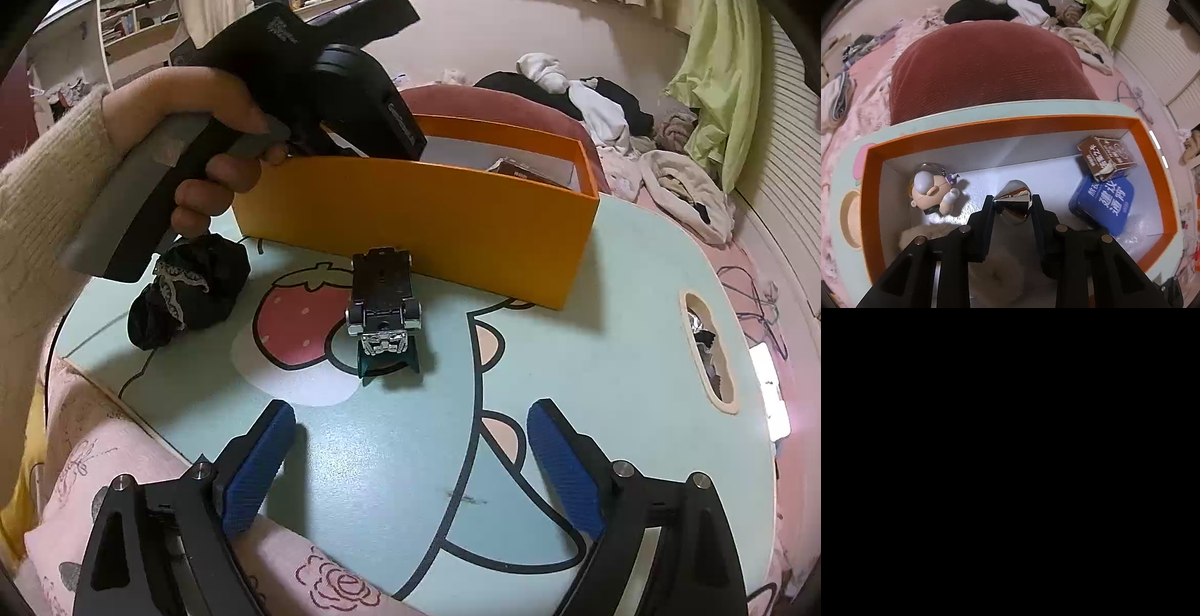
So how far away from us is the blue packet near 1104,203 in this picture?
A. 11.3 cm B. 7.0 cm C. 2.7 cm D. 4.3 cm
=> A
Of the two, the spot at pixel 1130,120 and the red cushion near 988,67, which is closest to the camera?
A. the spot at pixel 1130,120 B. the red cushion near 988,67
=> A
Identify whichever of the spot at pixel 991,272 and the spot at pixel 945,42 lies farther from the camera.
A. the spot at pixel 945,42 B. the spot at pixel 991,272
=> A
